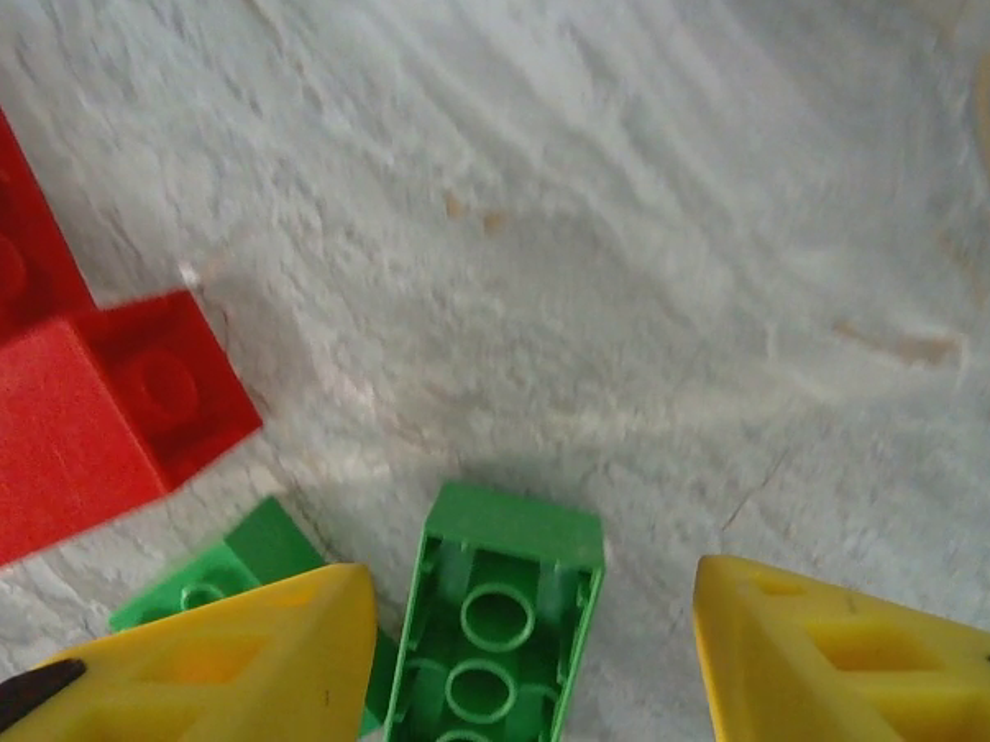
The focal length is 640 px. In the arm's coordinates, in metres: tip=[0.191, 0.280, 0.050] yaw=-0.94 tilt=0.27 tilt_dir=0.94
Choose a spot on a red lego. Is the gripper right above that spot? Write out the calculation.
Red lego: pixel (122, 398)
Where the gripper would land: (542, 533)
Gap right in the picture ≈ -0.064 m
Gap up in the picture ≈ 0.028 m
Picture right, in the arm's axes = (cos(yaw), sin(yaw)) = (cos(-0.94), sin(-0.94)) = (0.590, -0.808)
Picture up, in the arm's axes = (-sin(yaw), cos(yaw)) = (0.808, 0.590)
Move = gap right × picture right + gap up × picture up = -0.064 × (0.590, -0.808) + 0.028 × (0.808, 0.590) = (-0.015, 0.068) m
Target = tip + move = (0.191, 0.280) + (-0.015, 0.068) = (0.176, 0.348) m
Distance to move = √((-0.015)² + 0.068²) = 0.070 m
Lined up (within 0.02 m)? 0.070 ≥ 0.02, so no
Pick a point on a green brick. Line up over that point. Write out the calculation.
Green brick: pixel (509, 565)
Where the gripper would land: (542, 533)
Gap right in the picture ≈ -0.006 m
Gap up in the picture ≈ -0.007 m
Picture right, in the arm's axes = (cos(yaw), sin(yaw)) = (cos(-0.94), sin(-0.94)) = (0.590, -0.808)
Picture up, in the arm's axes = (-sin(yaw), cos(yaw)) = (0.808, 0.590)
Move = gap right × picture right + gap up × picture up = -0.006 × (0.590, -0.808) + (-0.007) × (0.808, 0.590) = (-0.009, 0.001) m
Target = tip + move = (0.191, 0.280) + (-0.009, 0.001) = (0.182, 0.281) m
Distance to move = √((-0.009)² + 0.001²) = 0.009 m
Lined up before the move (within 0.02 m)? 0.009 < 0.02, so yes
